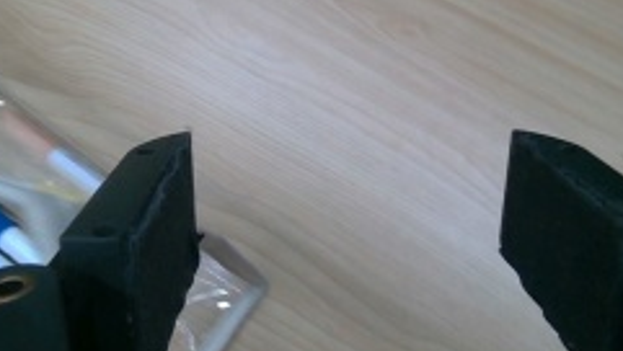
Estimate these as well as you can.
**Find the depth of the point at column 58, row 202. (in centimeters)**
around 33.7 centimeters

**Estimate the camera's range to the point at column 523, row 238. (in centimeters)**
around 9.1 centimeters

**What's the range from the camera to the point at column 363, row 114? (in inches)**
around 14.2 inches

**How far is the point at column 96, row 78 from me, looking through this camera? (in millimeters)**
around 367 millimeters

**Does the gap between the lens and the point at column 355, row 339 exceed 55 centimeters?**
no

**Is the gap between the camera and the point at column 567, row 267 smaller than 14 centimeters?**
yes

